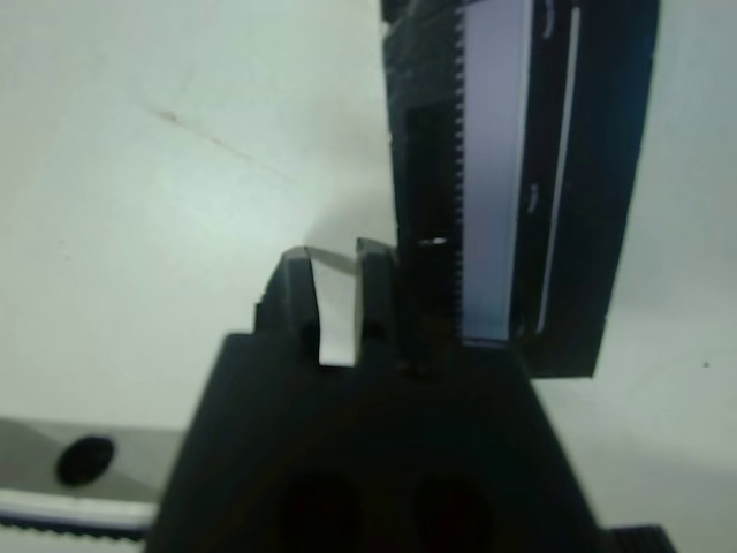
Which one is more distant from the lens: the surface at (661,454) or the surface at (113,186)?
the surface at (661,454)
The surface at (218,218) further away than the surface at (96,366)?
no
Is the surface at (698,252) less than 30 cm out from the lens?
yes
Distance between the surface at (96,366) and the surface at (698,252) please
about 24.9 cm
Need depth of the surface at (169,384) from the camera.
about 16.5 cm
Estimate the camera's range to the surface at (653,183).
about 9.7 cm
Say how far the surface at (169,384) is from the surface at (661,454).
about 22.6 cm
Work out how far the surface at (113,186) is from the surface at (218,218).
about 3.9 cm
